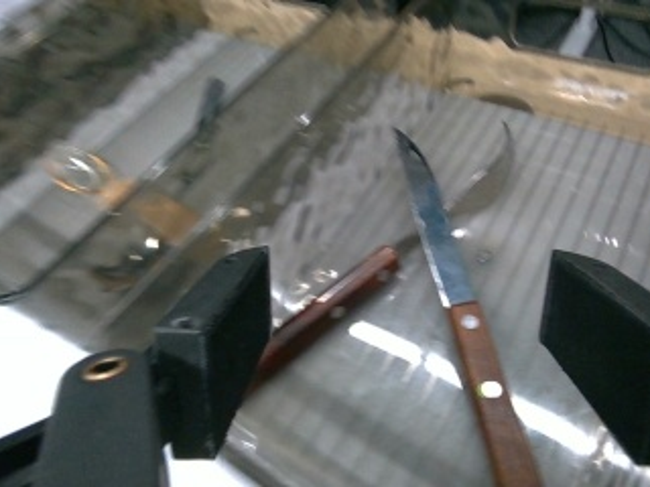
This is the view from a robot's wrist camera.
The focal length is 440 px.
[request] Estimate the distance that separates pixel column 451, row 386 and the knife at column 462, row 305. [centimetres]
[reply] 3
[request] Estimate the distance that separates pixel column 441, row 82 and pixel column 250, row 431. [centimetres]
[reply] 23
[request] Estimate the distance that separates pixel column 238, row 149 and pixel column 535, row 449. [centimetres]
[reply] 18
